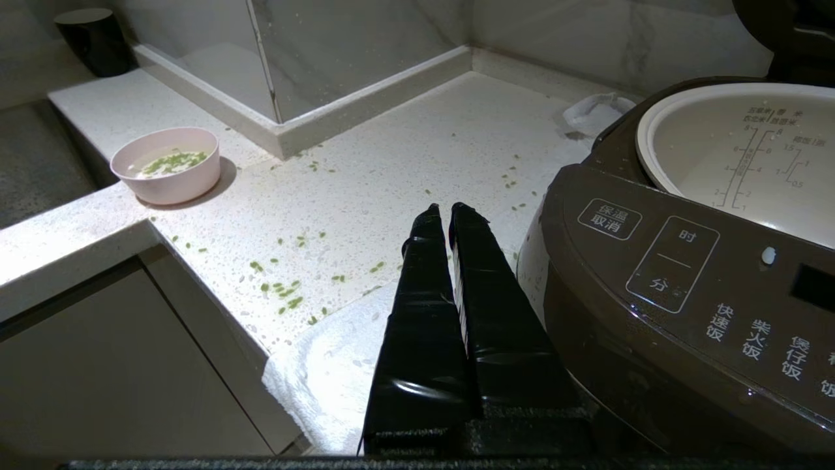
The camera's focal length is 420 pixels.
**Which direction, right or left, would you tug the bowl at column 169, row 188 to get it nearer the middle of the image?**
right

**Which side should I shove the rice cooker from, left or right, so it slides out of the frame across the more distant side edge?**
right

